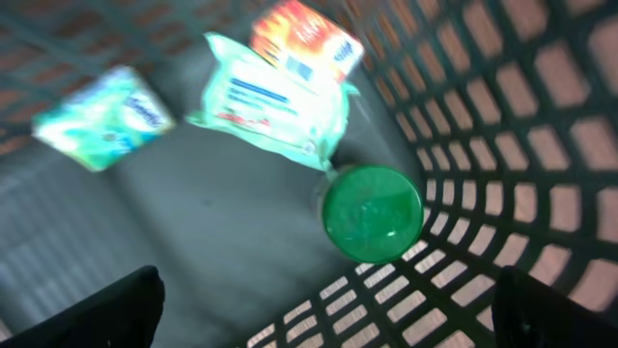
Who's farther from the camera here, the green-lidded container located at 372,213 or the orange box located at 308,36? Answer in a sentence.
Of the green-lidded container located at 372,213 and the orange box located at 308,36, the more remote from the camera is the orange box.
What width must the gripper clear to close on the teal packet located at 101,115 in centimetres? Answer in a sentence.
For the teal packet located at 101,115, the width is 5.2 centimeters.
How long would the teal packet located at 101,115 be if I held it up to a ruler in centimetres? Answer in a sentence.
In real life, the teal packet located at 101,115 is about 7.8 centimeters long.
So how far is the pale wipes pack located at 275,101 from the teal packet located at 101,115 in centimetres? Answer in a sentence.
The real-world distance between the pale wipes pack located at 275,101 and the teal packet located at 101,115 is approximately 12.2 centimeters.
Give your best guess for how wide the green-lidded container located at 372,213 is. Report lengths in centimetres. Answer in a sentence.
The width of the green-lidded container located at 372,213 is 6.5 centimeters.
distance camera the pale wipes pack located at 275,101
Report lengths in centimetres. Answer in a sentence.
The pale wipes pack located at 275,101 lies at roughly 24.6 centimeters from the camera.
